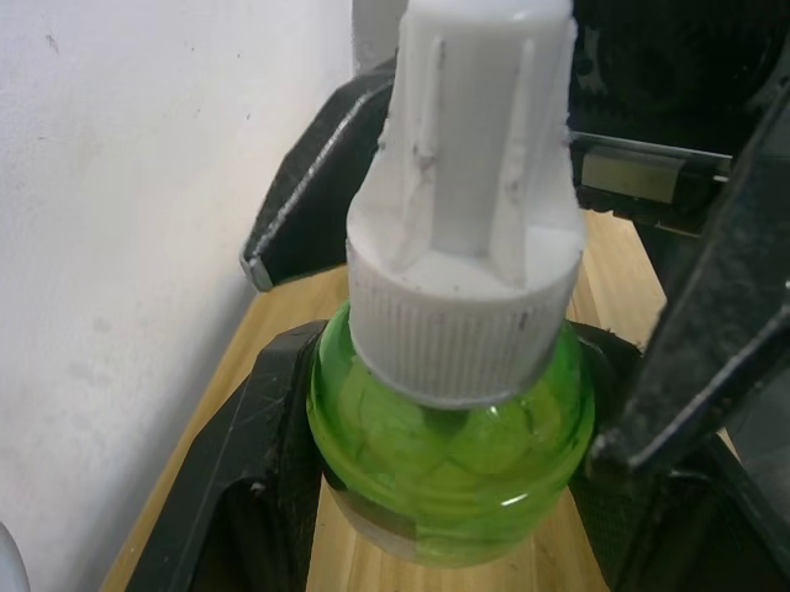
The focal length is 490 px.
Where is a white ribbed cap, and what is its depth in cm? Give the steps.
Location: (467, 227)
Opposite edges: (352, 204), (575, 204)
Size in the image = 575 - 352 = 223 px
Actual size ~ 2.5 cm
Depth = focal length * actual size / size in the image = 490 * 2.5 / 223 = 5.5 cm
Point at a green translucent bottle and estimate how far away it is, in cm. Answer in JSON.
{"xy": [446, 487], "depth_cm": 6.0}
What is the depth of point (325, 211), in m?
0.065
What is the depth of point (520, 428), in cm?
6.1
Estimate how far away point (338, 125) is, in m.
0.067
